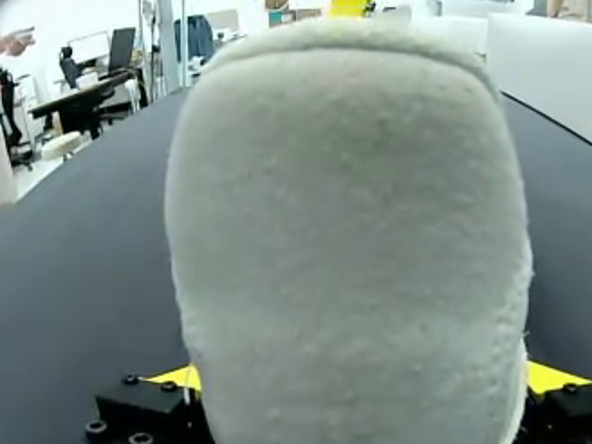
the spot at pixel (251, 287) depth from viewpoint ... 59 millimetres
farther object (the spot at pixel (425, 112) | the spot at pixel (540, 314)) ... The spot at pixel (540, 314)
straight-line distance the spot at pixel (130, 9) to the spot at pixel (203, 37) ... 1785 millimetres
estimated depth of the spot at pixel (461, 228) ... 53 millimetres
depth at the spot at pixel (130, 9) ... 4022 millimetres
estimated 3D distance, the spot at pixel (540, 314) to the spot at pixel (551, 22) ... 433 millimetres
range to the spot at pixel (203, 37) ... 3250 millimetres
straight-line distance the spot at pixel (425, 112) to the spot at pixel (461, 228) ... 18 millimetres
